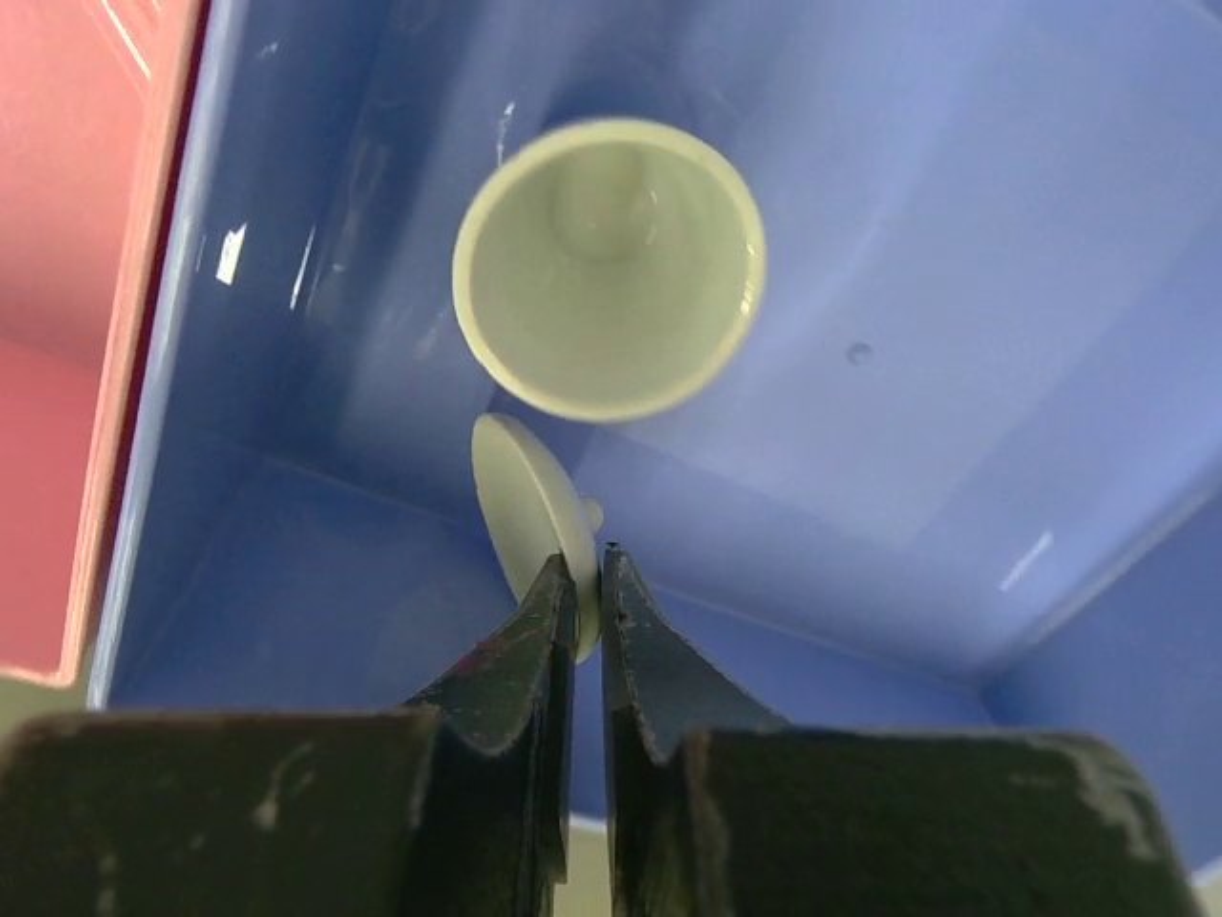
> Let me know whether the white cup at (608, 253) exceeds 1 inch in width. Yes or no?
Yes
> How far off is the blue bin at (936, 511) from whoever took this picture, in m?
It's about 0.189 metres away.
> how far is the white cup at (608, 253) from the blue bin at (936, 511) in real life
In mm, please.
roughly 112 millimetres
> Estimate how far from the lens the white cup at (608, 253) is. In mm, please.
Looks like 134 millimetres.
